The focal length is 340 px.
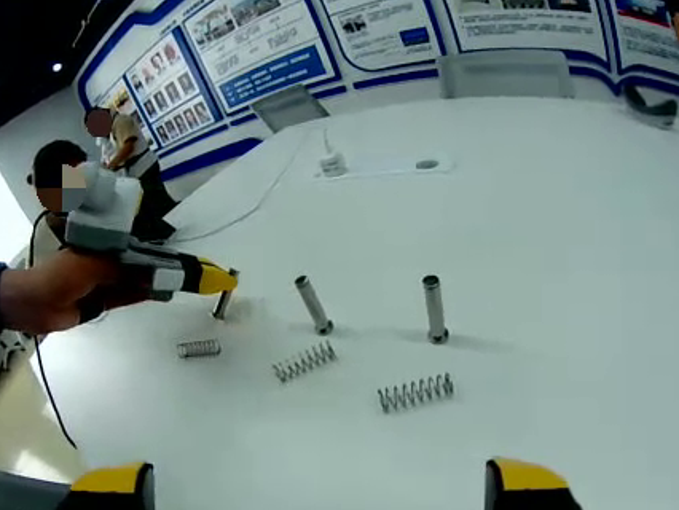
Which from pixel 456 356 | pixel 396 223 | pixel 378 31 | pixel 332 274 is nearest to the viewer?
pixel 456 356

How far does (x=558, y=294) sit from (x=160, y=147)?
4041mm

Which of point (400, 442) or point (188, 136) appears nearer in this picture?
point (400, 442)

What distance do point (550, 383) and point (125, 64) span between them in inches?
162.38

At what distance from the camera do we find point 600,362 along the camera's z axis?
18.1cm

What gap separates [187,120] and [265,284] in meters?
3.24

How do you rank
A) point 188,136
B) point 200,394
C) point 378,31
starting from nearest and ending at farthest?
point 200,394 → point 378,31 → point 188,136

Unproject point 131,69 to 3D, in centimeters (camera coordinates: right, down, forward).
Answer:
(-213.4, -211.0, 269.9)

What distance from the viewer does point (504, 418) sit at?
179 mm

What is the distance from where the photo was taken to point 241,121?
272.1 cm

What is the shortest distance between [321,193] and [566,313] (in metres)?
0.43

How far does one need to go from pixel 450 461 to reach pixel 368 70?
2.32 meters

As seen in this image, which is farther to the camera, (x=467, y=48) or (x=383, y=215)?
(x=467, y=48)

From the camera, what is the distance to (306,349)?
27.1 cm

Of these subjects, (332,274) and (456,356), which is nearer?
(456,356)

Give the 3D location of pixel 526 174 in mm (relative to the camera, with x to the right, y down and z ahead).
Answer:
(270, -126, 425)

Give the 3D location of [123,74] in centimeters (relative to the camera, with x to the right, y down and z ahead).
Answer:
(-229.8, -213.8, 277.4)

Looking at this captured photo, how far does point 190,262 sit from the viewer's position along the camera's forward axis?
31.7 centimetres

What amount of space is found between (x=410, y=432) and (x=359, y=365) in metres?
0.07

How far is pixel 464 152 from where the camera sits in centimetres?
54.8

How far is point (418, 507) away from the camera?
0.15 meters

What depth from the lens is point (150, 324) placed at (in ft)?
1.33

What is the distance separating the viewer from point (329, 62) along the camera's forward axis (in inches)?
82.55
